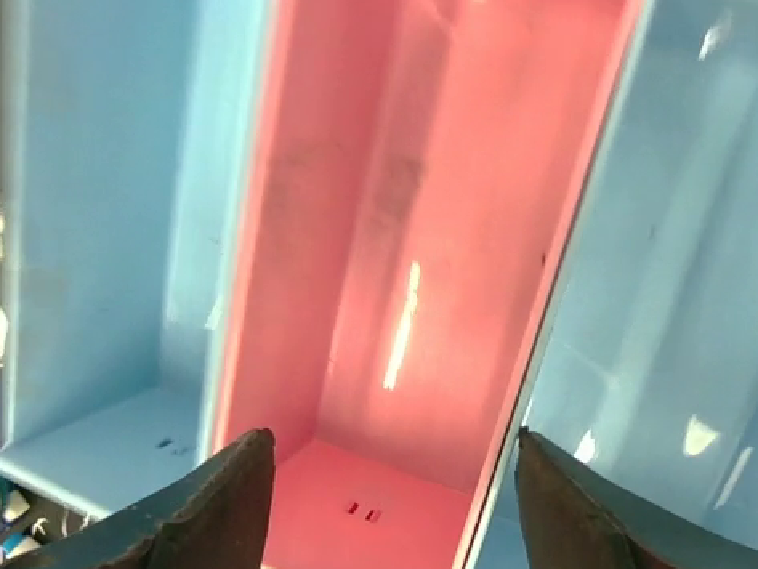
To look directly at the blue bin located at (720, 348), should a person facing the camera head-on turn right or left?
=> left
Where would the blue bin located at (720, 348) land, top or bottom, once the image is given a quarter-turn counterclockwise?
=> top
